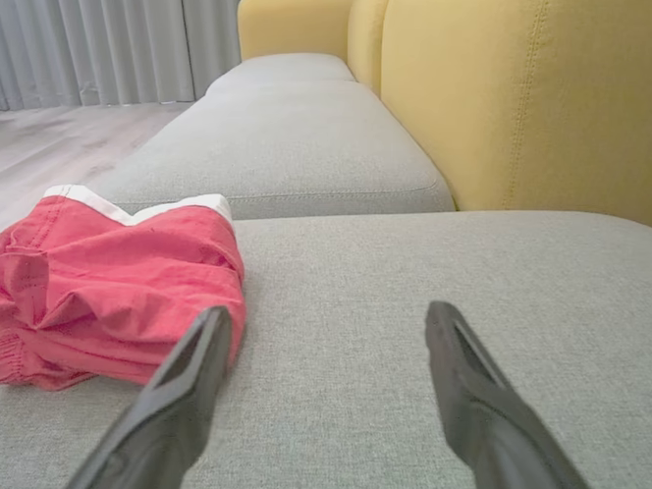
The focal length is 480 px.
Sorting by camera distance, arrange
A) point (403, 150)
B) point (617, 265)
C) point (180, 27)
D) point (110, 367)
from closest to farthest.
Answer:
1. point (110, 367)
2. point (617, 265)
3. point (403, 150)
4. point (180, 27)

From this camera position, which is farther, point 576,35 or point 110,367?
point 576,35

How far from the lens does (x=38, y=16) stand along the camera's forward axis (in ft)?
11.427

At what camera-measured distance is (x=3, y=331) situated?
25.2cm

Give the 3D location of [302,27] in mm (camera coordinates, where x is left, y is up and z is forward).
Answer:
(130, 1204, 2773)

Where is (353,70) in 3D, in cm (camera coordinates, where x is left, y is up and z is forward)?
(-12.0, 78.1, 224.0)

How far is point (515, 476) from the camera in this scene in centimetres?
6.7

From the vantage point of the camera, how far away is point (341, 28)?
276.1 cm

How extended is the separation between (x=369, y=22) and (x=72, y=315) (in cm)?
172.9

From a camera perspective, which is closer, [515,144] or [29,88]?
[515,144]

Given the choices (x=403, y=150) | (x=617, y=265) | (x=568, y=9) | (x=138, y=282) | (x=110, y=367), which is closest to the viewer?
(x=110, y=367)

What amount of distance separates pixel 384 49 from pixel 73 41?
2.959 metres

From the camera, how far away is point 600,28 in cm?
55.0

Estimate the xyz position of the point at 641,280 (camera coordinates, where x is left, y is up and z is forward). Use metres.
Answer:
(-0.238, -0.027, 0.362)

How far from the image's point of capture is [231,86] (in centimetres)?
155.3

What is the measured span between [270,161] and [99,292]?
0.535 m

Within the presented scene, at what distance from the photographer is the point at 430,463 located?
0.213 meters

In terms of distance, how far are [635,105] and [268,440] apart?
0.588 m

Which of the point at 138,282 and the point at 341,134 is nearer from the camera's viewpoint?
the point at 138,282

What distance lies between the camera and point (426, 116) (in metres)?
0.963

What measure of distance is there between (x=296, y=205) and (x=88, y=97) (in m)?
3.682

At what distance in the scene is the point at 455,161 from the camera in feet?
2.513

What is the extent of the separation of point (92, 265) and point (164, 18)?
3775mm
